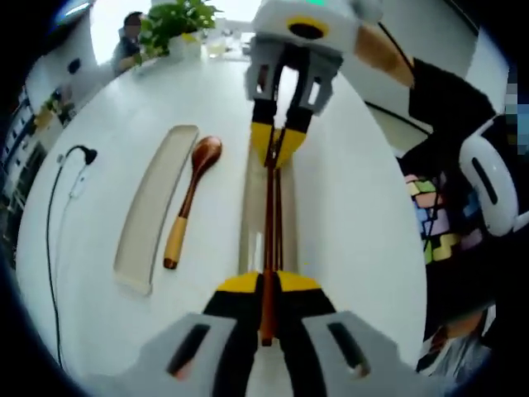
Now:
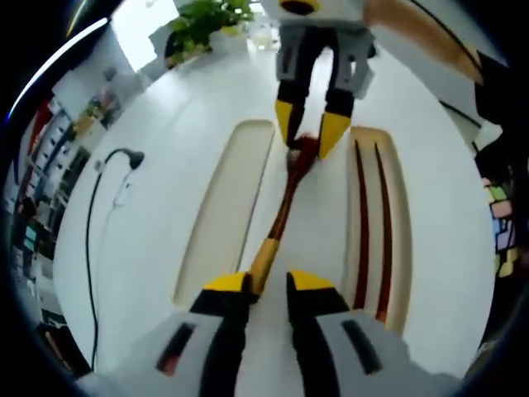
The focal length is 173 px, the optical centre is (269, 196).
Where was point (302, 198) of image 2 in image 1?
[209, 188]
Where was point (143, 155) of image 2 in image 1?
[96, 153]
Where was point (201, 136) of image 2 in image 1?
[143, 138]
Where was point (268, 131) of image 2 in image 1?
[192, 136]
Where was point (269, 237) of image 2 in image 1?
[179, 216]
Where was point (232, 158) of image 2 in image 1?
[163, 157]
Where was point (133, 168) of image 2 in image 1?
[87, 164]
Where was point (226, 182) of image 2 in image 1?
[156, 176]
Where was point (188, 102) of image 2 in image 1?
[138, 105]
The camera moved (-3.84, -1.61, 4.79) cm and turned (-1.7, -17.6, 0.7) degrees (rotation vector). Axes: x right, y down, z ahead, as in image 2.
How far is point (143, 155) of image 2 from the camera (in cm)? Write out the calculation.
Match in image 1: (96, 153)
Lens distortion: too large to triangulate
Depth by eye ≈ 24.5 cm
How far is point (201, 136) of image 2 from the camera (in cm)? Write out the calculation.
Match in image 1: (143, 138)
Lens distortion: too large to triangulate
Depth by eye ≈ 23.3 cm
